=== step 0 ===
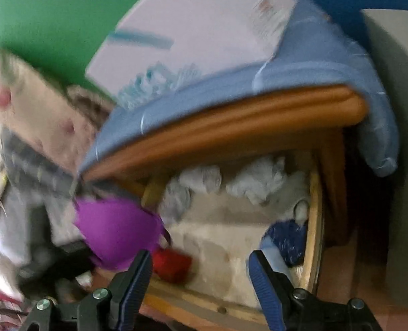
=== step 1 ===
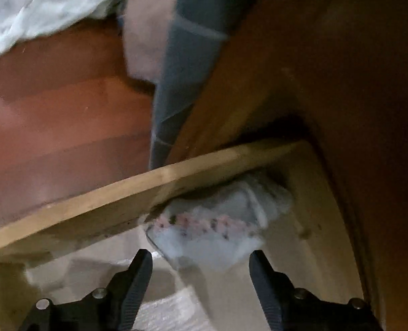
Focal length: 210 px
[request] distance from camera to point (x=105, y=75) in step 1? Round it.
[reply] roughly 21 in
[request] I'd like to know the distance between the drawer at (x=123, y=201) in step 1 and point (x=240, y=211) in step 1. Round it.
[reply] roughly 4 in
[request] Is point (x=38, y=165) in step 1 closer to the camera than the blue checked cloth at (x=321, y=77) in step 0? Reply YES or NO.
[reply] NO
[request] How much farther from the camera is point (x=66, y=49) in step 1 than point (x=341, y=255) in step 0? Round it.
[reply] 5 in
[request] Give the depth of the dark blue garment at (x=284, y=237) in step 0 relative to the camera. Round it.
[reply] roughly 10 in
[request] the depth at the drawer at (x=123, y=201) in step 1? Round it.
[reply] roughly 5 in
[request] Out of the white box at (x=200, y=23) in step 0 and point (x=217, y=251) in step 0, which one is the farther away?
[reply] point (x=217, y=251) in step 0
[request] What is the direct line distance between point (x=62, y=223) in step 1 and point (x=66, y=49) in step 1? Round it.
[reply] roughly 30 in
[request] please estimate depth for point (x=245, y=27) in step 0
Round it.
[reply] roughly 6 in
